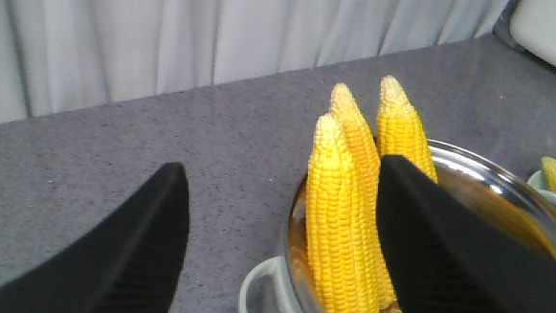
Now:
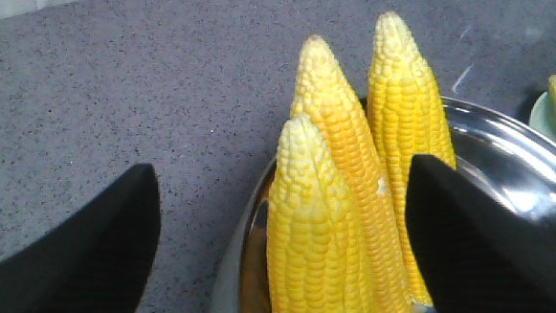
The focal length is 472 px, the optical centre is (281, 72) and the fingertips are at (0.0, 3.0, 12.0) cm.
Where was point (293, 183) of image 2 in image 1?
[322, 149]
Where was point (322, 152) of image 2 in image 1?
[339, 133]
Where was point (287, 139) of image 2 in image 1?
[320, 125]
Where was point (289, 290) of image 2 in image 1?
[317, 217]
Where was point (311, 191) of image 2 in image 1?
[332, 153]
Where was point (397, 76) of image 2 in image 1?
[393, 113]
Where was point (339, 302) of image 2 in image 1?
[347, 226]
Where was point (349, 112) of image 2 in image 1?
[360, 127]
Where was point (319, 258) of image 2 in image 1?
[335, 193]
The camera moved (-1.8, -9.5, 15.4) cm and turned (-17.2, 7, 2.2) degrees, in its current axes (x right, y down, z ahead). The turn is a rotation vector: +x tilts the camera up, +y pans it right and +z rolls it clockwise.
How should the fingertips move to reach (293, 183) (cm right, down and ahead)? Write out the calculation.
In image 1: (322, 149)
Lens distortion: small
Without the rotation = (322, 149) rotated by (17.2, -7, -2.2) degrees = (264, 6)
Disparity in y = 6 − 183 = -177 px
Pixels from centre = 6 − 72 = -66 px
Depth = (focal length × move down − pixels from centre × move ahead) / disparity = (472 × (-9.5) − (-66) × 15.4) / (-177) = (-4484 − (-1016.4)) / (-177) = -3467.6 / (-177) = 19.6 cm
Right of the camera = (x − centre x) × depth / focal length = (293 − 281) × 19.6 / 472 = 0.5 cm
Down from the camera = (y − centre y) × depth / focal length = (183 − 72) × 19.6 / 472 = 4.6 cm
Offset = (right, down, depth) − fingertips = (0.5, 4.6, 19.6) − (0.0, 3.0, 12.0) = (0.5, 1.6, 7.6) cm
Between the fingers? no
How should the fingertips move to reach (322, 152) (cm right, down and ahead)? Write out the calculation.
In image 1: (339, 133)
Lens distortion: small
Without the rotation = (339, 133) rotated by (17.2, -7, -2.2) degrees = (280, -11)
Disparity in y = -11 − 152 = -163 px
Pixels from centre = -11 − 72 = -83 px
Depth = (focal length × move down − pixels from centre × move ahead) / disparity = (472 × (-9.5) − (-83) × 15.4) / (-163) = (-4484 − (-1278.2)) / (-163) = -3205.8 / (-163) = 19.7 cm
Right of the camera = (x − centre x) × depth / focal length = (322 − 281) × 19.7 / 472 = 1.7 cm
Down from the camera = (y − centre y) × depth / focal length = (152 − 72) × 19.7 / 472 = 3.3 cm
Offset = (right, down, depth) − fingertips = (1.7, 3.3, 19.7) − (0.0, 3.0, 12.0) = (1.7, 0.3, 7.7) cm
Between the fingers? no
